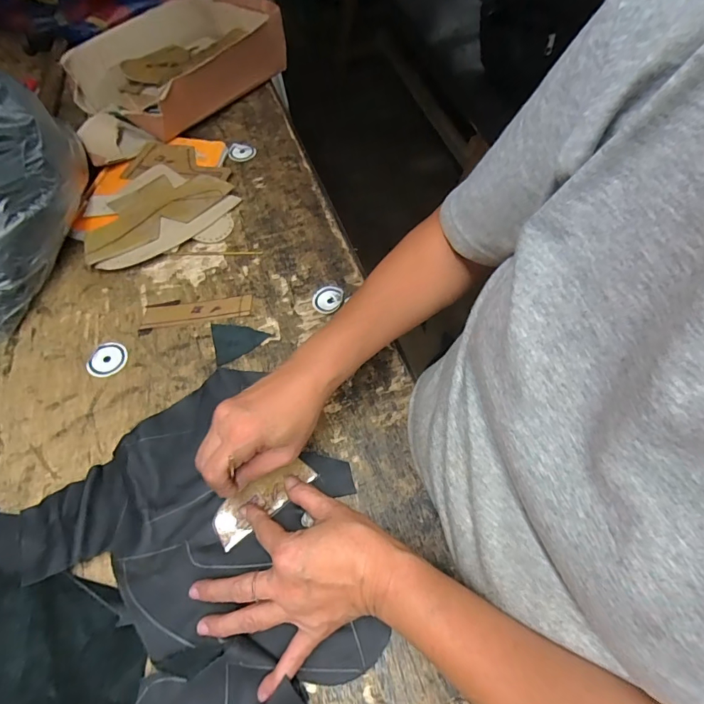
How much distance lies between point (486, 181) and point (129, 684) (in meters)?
0.43

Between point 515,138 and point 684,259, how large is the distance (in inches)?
5.76

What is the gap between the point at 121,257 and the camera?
0.49 m

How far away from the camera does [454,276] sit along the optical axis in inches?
14.71

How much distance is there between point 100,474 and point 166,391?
90 mm

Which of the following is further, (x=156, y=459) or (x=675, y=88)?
(x=156, y=459)

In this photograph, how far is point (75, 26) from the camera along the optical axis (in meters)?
0.71

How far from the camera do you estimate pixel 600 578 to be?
19.3 centimetres

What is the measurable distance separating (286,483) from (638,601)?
25.4 cm

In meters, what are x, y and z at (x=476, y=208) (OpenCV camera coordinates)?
(0.092, -0.106, 0.311)

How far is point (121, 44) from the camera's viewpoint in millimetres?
655

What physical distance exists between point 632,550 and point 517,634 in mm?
121

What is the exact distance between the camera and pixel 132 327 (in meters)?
0.45

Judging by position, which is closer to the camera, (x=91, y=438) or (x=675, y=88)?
(x=675, y=88)

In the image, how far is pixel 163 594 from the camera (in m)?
0.32

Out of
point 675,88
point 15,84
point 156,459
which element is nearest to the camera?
point 675,88

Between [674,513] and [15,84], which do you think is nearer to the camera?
[674,513]

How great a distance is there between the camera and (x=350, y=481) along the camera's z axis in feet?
1.21

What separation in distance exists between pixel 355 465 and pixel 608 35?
329 millimetres

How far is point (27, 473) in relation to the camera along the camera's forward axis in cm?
37.1

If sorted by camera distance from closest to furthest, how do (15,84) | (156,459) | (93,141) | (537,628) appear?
(537,628)
(156,459)
(15,84)
(93,141)

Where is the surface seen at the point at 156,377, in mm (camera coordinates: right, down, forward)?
(-195, 26, 420)

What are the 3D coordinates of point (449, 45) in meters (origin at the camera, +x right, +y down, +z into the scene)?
(0.279, -0.882, 1.210)
